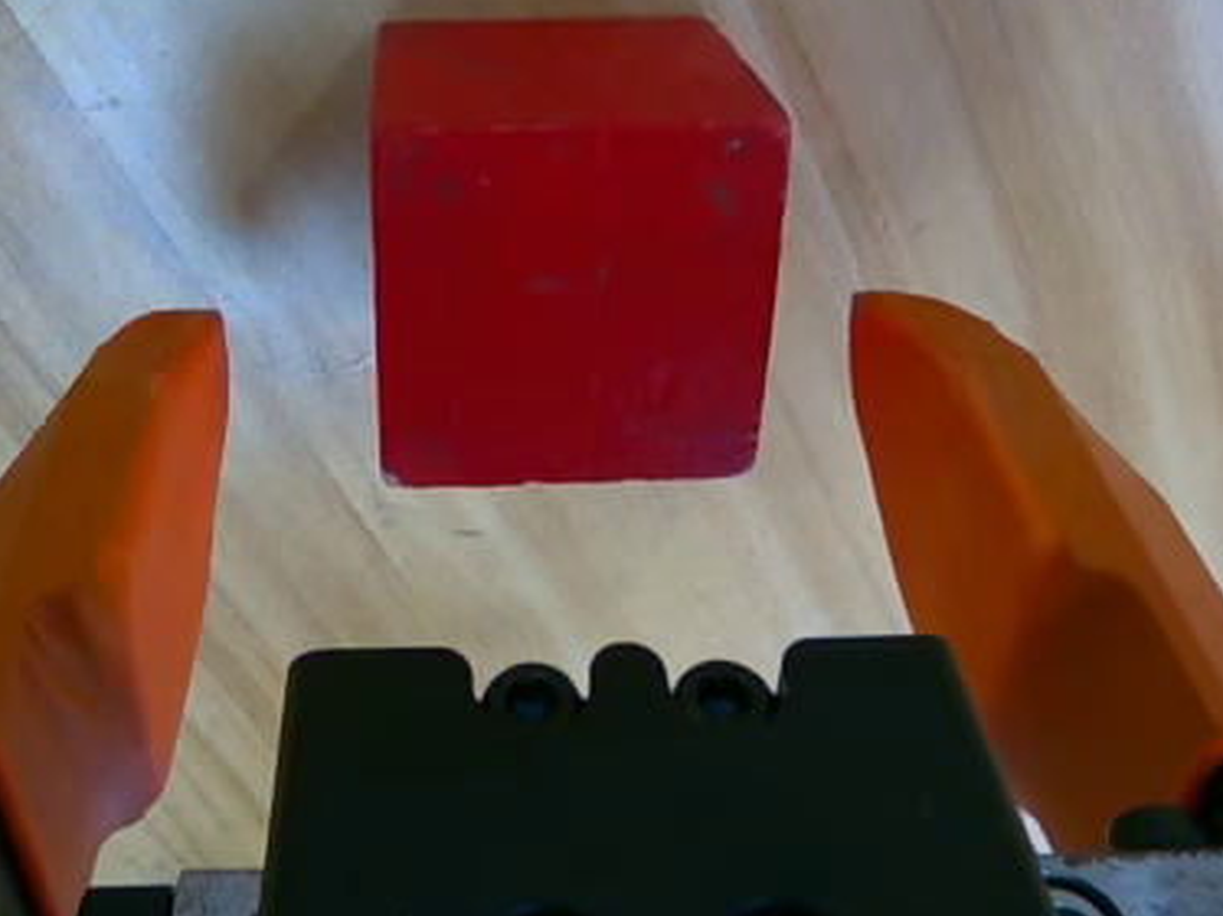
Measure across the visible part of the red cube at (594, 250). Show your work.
Physical span ≈ 3.9 cm
Edges: (375, 255), (781, 247)
Span in pixels = sqrt((781 - 375)^2 + (255 - 247)^2) = 406 px
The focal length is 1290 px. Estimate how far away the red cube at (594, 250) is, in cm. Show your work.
Distance = focal length * physical span / span in pixels = 1290 * 3.9 / 406 = 12.4 cm
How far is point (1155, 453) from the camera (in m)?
0.187
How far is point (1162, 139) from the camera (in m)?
0.165
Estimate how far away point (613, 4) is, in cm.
15.5
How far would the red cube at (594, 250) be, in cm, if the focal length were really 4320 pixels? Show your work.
Distance = focal length * physical span / span in pixels = 4320 * 3.9 / 406 = 41.5 cm
